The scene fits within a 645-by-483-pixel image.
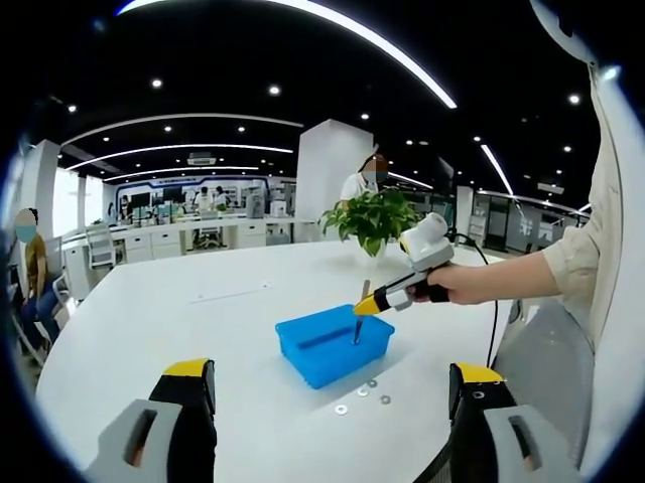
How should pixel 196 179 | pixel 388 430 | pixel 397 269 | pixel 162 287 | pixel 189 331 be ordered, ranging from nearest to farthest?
1. pixel 388 430
2. pixel 189 331
3. pixel 162 287
4. pixel 397 269
5. pixel 196 179

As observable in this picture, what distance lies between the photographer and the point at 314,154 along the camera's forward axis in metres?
3.169

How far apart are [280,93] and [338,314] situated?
3.180 m

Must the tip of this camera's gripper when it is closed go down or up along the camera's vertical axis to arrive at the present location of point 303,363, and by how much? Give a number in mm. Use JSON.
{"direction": "down", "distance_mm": 79}

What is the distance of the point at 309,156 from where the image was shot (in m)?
3.299

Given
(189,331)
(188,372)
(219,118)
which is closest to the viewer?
(188,372)

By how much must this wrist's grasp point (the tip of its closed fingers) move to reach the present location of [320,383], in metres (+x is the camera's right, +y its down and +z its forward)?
(-0.022, 0.112, 0.144)

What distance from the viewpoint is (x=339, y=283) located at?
0.682 metres

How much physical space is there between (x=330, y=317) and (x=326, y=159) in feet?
9.992

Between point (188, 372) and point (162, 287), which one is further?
point (162, 287)

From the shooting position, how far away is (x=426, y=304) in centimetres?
54.3

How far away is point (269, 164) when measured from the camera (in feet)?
16.954

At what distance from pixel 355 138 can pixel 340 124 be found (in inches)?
13.92

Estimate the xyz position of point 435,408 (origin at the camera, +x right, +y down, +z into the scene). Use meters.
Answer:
(0.139, 0.202, 0.216)

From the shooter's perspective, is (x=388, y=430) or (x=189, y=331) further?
(x=189, y=331)

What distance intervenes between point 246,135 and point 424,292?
502.8 cm

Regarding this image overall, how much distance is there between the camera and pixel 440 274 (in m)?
0.277

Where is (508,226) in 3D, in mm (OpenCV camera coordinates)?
(4440, -875, 4028)

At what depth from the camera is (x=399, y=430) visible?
0.619ft

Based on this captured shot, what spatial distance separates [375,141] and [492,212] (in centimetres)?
359.5

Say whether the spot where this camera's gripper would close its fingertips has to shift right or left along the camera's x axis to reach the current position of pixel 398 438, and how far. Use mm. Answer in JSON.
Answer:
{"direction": "right", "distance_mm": 72}

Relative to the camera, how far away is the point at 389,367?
308mm

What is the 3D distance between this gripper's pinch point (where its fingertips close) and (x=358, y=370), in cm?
22.3

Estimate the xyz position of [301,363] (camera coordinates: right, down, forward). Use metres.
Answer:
(-0.045, 0.141, 0.266)

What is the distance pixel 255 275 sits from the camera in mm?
702

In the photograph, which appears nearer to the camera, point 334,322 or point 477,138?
point 334,322

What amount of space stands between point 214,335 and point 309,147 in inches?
142.79
